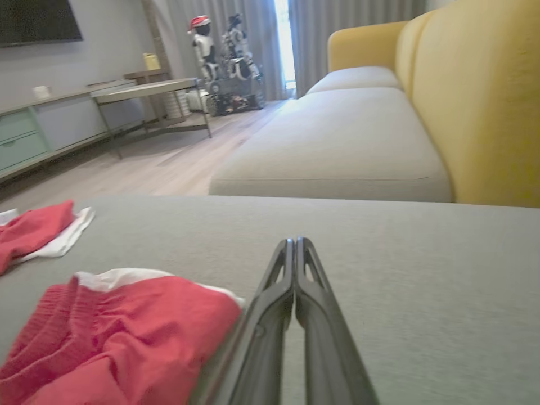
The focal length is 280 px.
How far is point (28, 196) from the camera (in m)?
1.75
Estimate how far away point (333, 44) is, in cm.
257.8
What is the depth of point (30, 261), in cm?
37.5
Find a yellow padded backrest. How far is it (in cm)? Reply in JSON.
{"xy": [532, 89], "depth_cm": 39.0}
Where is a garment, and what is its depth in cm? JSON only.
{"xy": [122, 333], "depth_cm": 20.4}
